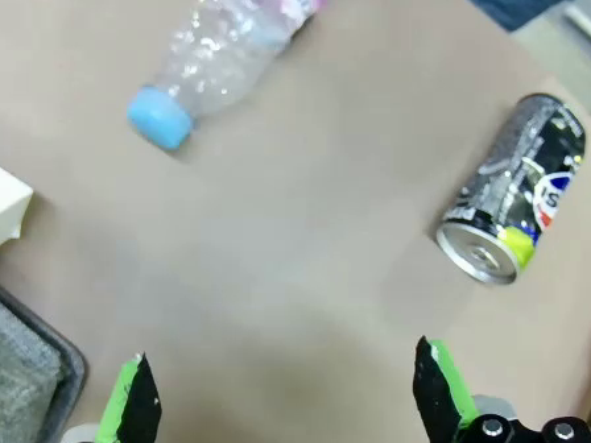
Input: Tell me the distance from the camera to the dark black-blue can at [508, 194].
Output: 9.4 inches
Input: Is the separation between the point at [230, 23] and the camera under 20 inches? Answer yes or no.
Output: Yes
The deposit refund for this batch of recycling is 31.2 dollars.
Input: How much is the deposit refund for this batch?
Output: The deposit refund for this batch is 31.2 dollars.
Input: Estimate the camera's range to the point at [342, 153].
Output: 10.7 inches
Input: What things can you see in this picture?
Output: I can see a clear plastic bottle, a dark drink can, part of a white object, part of a grey tray-like container with something grey in it, and black and green gripper fingers.
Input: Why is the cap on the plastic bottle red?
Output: The bottle's cap is actually light blue, not red.
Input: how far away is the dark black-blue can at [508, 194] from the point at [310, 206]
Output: 4.2 inches
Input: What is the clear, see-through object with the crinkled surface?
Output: It is a plastic bottle.
